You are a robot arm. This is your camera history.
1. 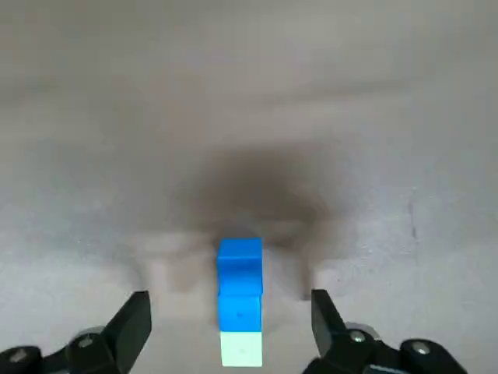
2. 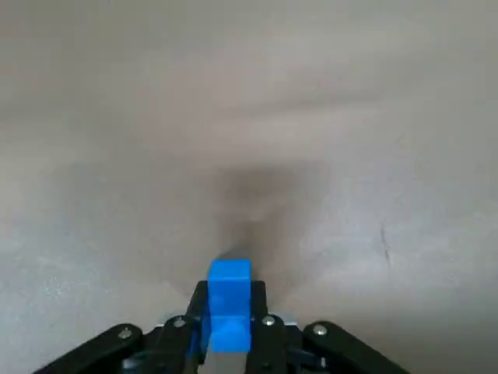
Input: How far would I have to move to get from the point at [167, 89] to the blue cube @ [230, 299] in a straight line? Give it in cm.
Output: Approx. 10.3 centimeters.
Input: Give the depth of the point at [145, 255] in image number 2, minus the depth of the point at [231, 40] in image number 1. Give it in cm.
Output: 2.7 centimeters.
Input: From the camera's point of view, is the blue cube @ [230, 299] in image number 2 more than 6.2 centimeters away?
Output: Yes.
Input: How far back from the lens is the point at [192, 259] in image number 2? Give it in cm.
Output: Approx. 15.8 centimeters.
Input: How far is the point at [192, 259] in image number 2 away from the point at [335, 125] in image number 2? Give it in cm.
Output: Approx. 10.0 centimeters.
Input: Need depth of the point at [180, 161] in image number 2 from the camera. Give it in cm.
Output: Approx. 15.0 centimeters.
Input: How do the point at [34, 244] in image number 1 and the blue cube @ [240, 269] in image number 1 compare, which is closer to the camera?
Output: The blue cube @ [240, 269] in image number 1.
